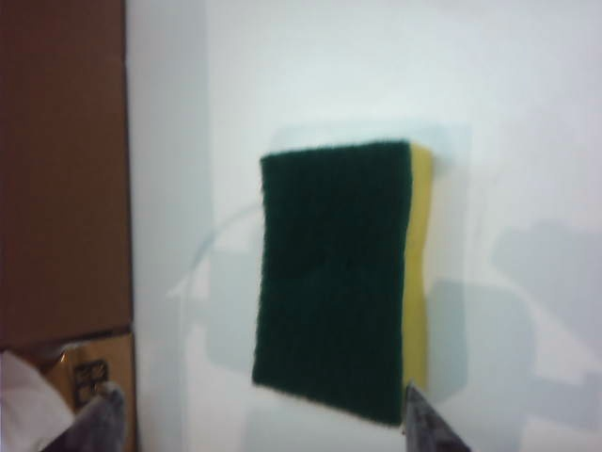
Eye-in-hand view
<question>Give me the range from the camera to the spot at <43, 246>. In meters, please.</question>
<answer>It's 0.247 m away.</answer>
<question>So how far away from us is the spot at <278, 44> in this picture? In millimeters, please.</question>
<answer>Estimated at 233 mm.</answer>
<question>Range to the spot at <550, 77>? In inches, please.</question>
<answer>That's 6.3 in.</answer>
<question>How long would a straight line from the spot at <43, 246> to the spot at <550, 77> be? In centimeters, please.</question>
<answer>26.5 cm or so.</answer>
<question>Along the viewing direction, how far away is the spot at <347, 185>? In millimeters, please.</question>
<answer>The spot at <347, 185> sits about 174 mm away.</answer>
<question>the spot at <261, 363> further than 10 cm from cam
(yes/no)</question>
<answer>yes</answer>
